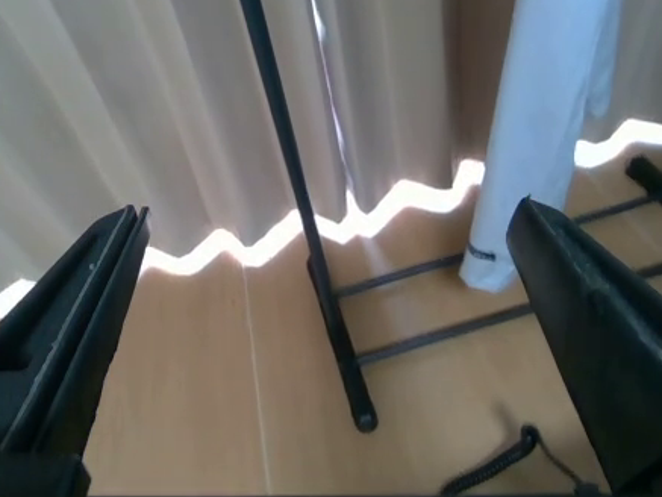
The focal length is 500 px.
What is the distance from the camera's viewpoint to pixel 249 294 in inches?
39.71

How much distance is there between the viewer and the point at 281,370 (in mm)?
895

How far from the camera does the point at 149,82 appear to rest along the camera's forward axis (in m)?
0.79

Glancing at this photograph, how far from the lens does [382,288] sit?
97.9cm

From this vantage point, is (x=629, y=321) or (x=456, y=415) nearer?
(x=629, y=321)

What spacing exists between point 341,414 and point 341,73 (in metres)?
0.58

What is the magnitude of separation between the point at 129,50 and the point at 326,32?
1.036ft

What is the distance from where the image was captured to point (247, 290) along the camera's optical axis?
1018mm

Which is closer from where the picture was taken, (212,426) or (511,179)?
(511,179)

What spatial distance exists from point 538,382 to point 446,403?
157 millimetres

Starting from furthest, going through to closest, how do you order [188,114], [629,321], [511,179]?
[188,114] → [511,179] → [629,321]

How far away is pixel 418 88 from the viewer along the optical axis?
2.998ft

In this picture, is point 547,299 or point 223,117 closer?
point 547,299

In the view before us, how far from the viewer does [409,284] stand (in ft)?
3.20

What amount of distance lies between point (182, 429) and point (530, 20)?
79.6cm

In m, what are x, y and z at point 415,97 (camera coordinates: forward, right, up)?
(0.927, 0.155, 0.281)

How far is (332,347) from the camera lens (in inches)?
35.71

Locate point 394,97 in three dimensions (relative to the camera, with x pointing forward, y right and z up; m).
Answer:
(0.916, 0.114, 0.279)

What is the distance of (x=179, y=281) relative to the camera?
41.68 inches

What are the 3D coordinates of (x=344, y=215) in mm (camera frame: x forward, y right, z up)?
(1095, 26, 73)

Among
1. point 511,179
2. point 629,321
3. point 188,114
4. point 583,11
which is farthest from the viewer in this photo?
point 188,114

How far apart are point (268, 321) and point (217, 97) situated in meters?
0.43

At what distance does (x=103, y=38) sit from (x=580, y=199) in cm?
96.5
